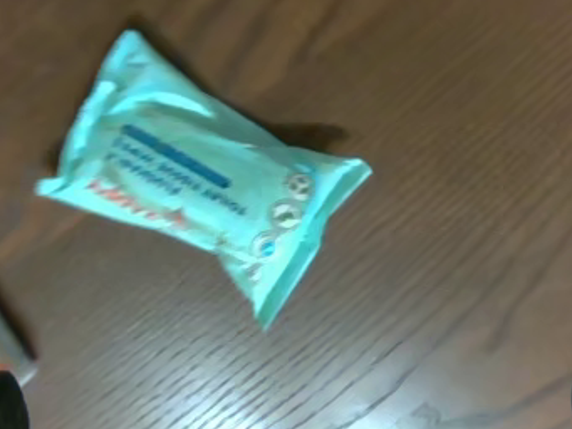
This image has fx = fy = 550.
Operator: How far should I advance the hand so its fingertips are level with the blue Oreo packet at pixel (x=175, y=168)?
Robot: 0.141 meters
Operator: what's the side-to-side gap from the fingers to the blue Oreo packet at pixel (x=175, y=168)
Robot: 0.046 meters left
